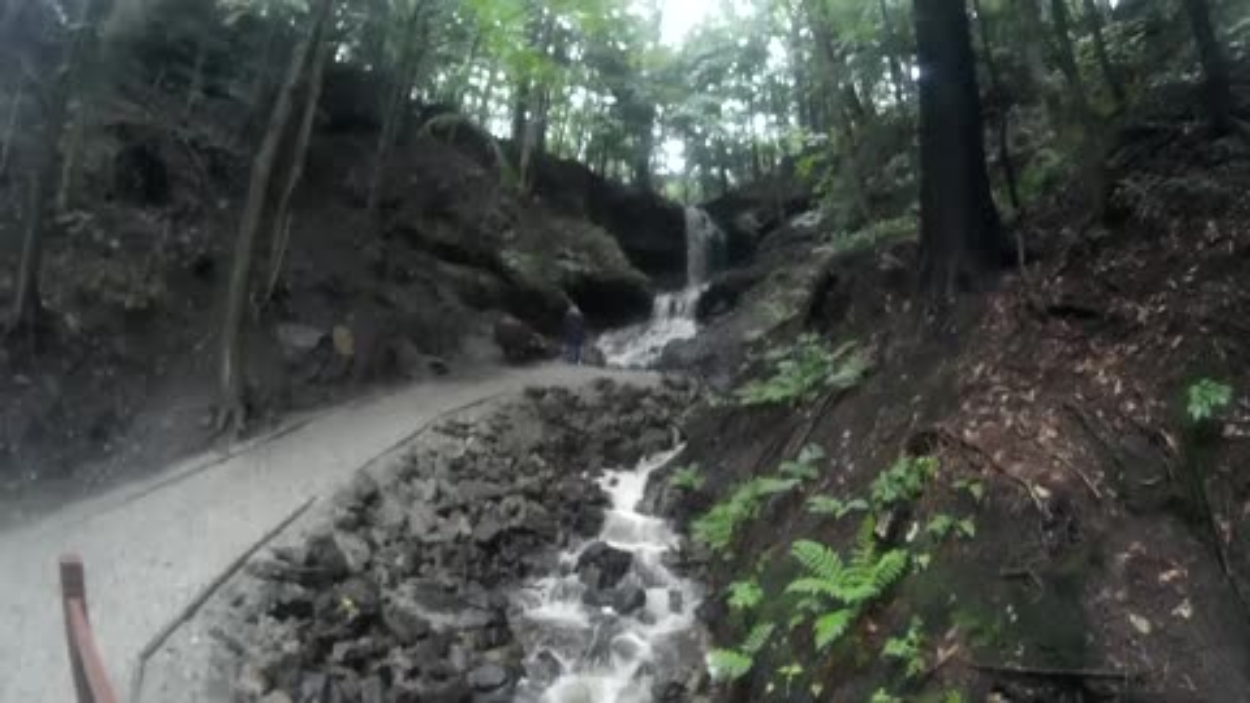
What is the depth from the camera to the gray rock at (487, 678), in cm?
810.2
